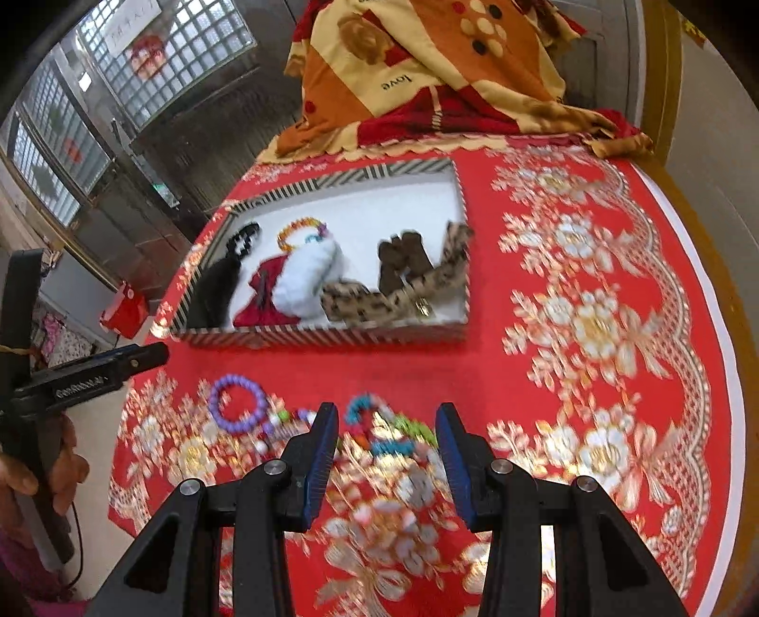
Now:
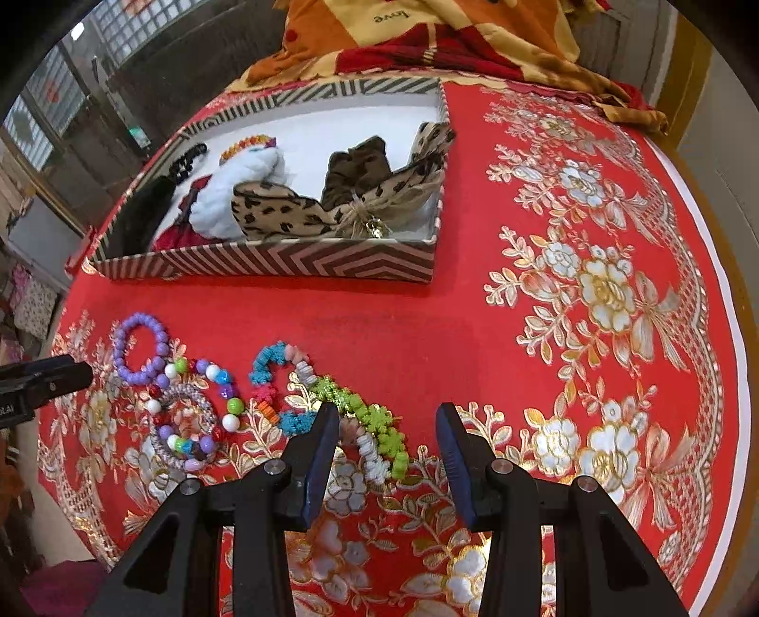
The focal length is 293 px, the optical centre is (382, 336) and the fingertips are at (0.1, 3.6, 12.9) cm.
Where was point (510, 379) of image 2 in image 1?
[524, 403]
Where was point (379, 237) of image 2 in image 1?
[427, 314]
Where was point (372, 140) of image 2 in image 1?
[411, 236]
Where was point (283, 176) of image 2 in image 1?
[343, 263]
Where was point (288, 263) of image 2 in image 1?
[364, 337]
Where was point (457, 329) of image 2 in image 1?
[484, 374]
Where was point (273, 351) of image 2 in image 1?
[361, 400]
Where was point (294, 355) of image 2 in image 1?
[377, 402]
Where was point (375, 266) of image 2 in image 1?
[427, 337]
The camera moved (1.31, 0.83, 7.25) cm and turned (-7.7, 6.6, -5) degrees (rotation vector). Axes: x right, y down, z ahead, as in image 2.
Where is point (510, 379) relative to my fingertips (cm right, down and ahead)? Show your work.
Same point in image 1: (524, 403)
Lens distortion: too large to triangulate
Depth ~ 13.6 cm
Right of the camera ~ 6.4 cm
Down from the camera ~ 2.2 cm
From the fingertips = (right, down, depth) - fingertips = (6.4, 2.2, 13.6) - (0.1, 3.6, 12.9) = (6.3, -1.4, 0.7) cm
Between the fingers? no
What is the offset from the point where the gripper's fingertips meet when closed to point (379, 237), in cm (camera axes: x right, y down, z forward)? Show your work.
Same point in image 1: (427, 314)
Lens distortion: too large to triangulate
Depth ~ 15.8 cm
Right of the camera ~ -0.2 cm
Down from the camera ~ -5.6 cm
From the fingertips = (right, down, depth) - fingertips = (-0.2, -5.6, 15.8) - (0.1, 3.6, 12.9) = (-0.3, -9.2, 2.9) cm
Between the fingers? no
